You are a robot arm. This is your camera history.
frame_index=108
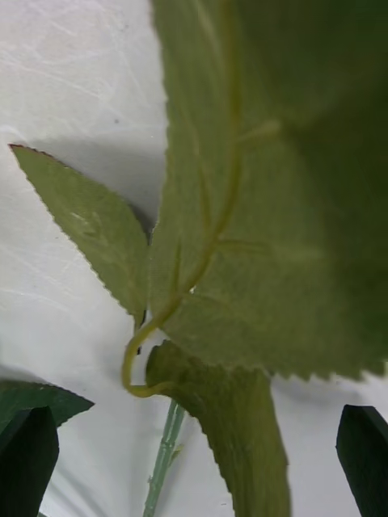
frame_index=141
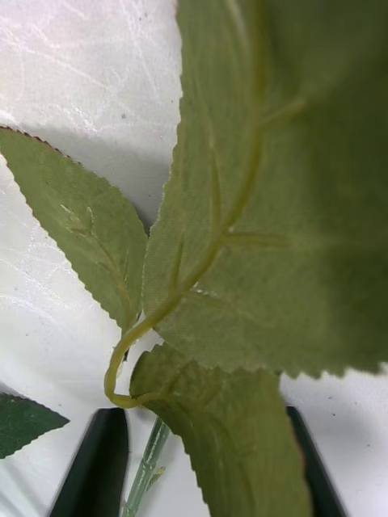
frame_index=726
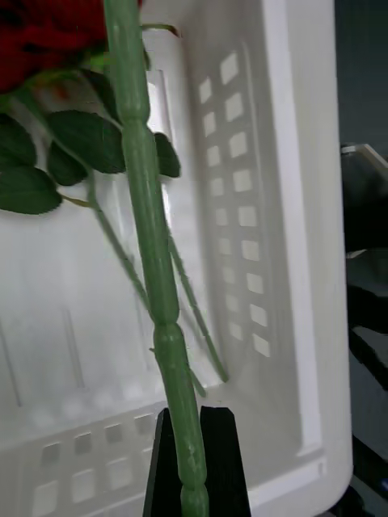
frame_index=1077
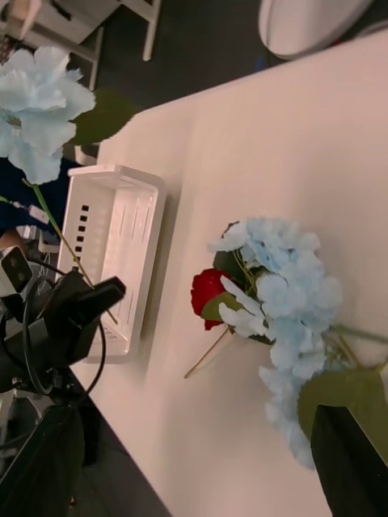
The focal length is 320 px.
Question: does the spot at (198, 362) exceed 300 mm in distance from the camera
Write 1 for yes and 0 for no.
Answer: 1

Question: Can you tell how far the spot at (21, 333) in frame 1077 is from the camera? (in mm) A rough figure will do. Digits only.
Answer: 317

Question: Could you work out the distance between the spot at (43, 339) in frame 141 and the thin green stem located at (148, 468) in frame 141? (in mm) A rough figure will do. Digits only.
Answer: 72

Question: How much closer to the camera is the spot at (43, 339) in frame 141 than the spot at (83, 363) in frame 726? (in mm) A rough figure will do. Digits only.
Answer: 166

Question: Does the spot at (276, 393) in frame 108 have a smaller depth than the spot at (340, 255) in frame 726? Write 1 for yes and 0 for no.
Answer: 1

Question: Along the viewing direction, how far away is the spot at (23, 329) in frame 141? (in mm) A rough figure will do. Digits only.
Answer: 97

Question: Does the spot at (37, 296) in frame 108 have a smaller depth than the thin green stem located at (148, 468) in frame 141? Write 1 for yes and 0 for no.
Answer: 1

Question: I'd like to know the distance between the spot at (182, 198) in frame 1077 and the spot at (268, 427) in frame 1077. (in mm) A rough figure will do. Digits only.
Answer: 392

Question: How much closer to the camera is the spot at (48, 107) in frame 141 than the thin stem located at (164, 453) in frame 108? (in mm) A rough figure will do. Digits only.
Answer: 70

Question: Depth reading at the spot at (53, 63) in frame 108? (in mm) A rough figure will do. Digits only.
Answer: 67

